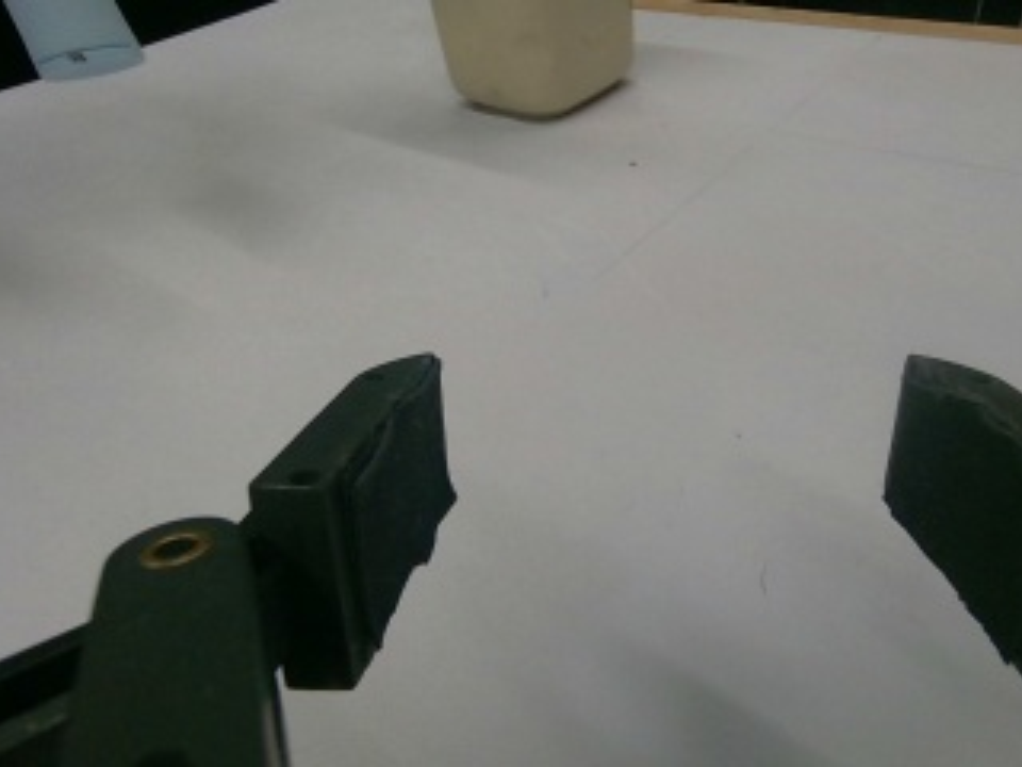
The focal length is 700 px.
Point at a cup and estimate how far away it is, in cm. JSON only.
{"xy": [534, 52], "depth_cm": 31.6}
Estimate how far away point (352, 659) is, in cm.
7.4
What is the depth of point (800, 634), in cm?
14.1
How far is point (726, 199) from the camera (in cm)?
27.2
